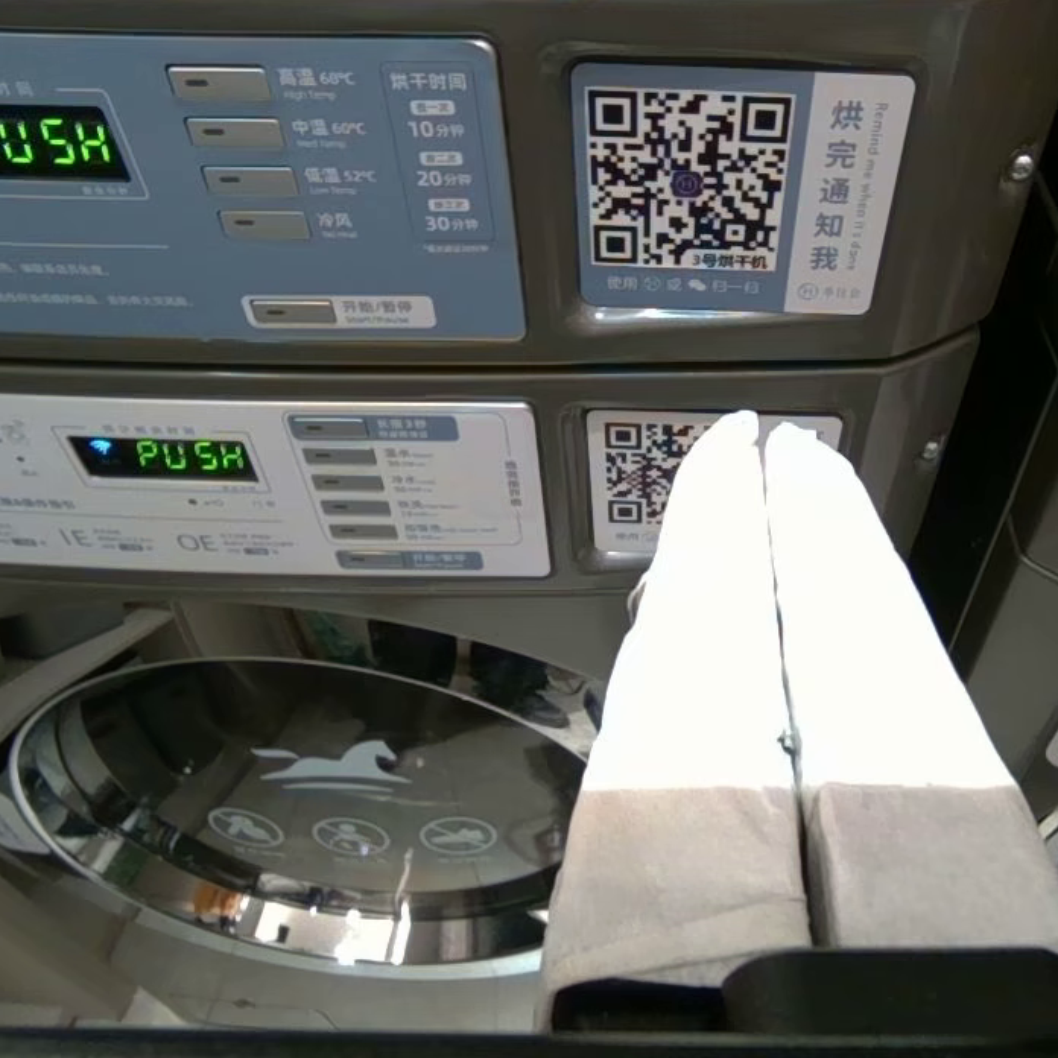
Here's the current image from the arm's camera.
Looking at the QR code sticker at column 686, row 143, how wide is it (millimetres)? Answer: 60
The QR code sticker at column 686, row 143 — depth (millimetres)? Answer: 298
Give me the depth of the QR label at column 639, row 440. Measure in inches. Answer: 15.5
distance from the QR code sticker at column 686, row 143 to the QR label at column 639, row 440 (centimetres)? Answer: 12.6
